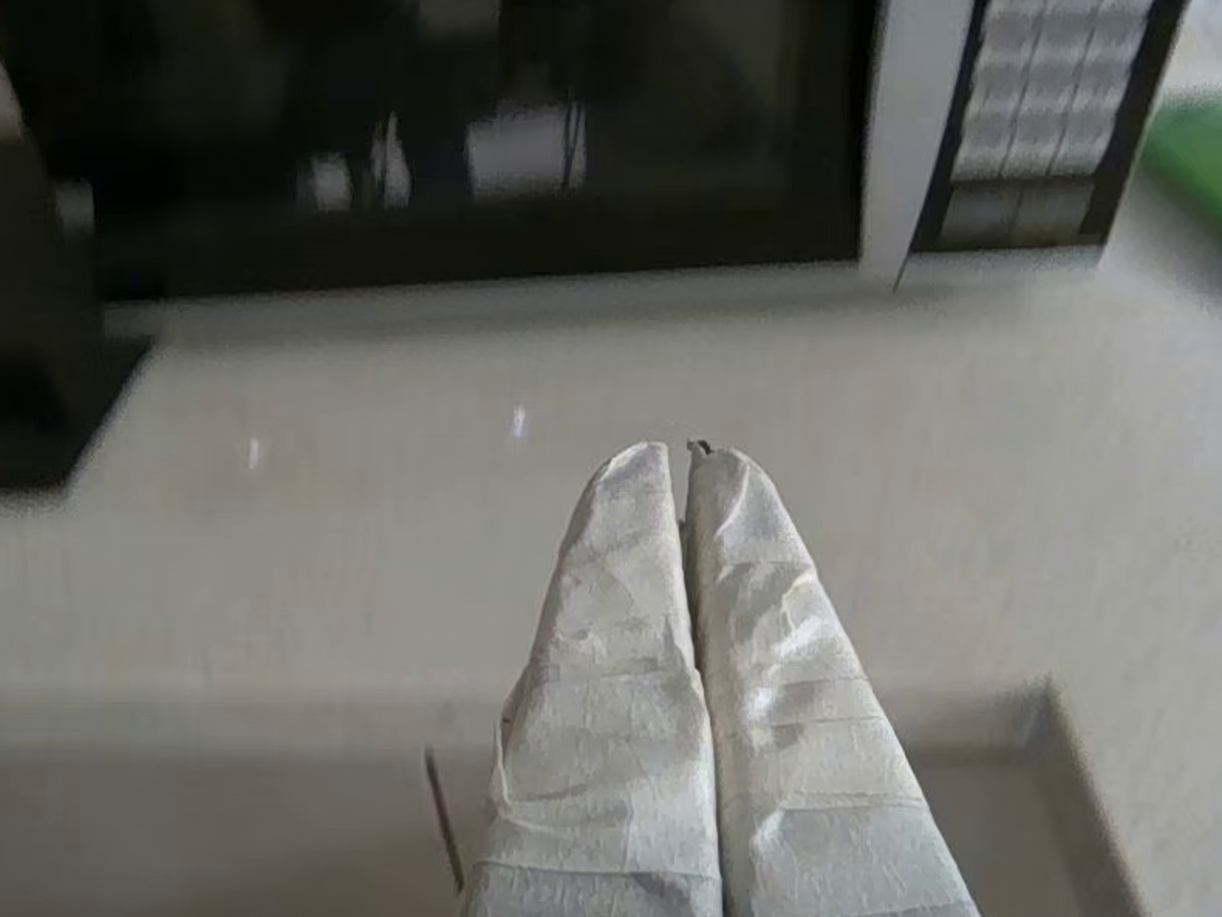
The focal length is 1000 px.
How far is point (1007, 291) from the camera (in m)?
0.488
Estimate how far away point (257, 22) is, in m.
0.402
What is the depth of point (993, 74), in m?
0.414
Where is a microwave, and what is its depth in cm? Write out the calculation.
Position in the image: (337, 141)
Edge pixels: (37, 146), (1136, 146)
Size in pixels = 1136 - 37 = 1099 px
True size: about 48.4 cm
Depth = focal length * true size / size in pixels = 1000 * 48.4 / 1099 = 44.0 cm
